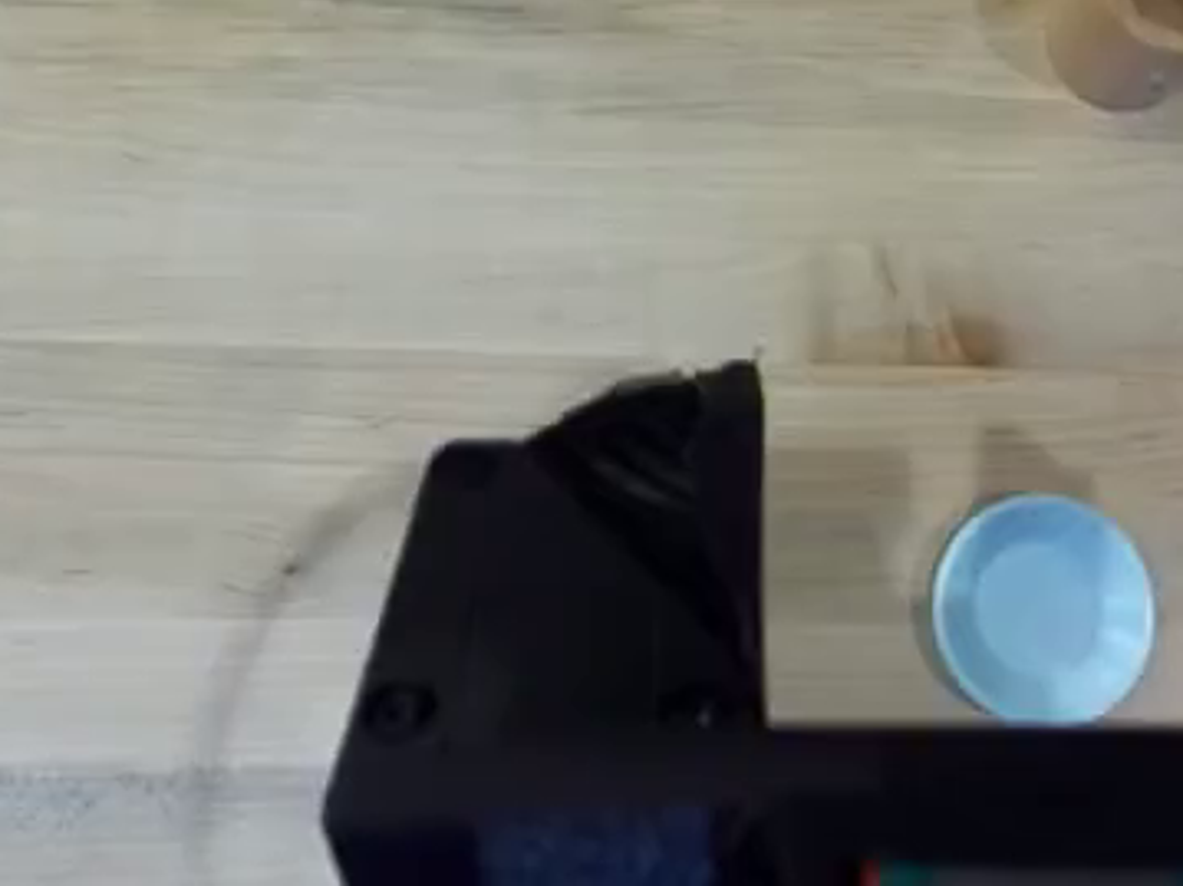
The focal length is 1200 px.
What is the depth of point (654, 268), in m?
0.437
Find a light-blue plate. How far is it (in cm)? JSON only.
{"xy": [1042, 607], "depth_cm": 42.5}
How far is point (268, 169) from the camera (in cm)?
42.9
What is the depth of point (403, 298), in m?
0.426
